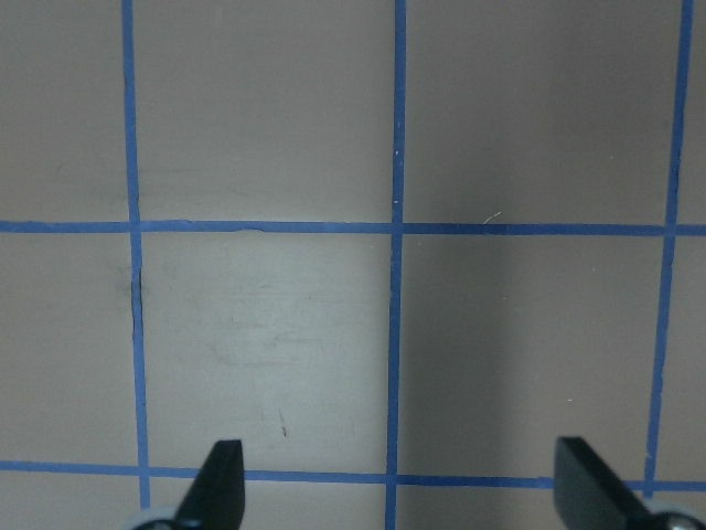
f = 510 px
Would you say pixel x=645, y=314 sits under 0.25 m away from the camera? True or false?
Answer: False
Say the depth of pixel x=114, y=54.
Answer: 0.455 m
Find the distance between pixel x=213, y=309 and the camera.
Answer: 0.477 m
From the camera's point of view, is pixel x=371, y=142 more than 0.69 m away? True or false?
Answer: False
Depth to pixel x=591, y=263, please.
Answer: 0.457 m
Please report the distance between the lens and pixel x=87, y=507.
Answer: 0.505 m
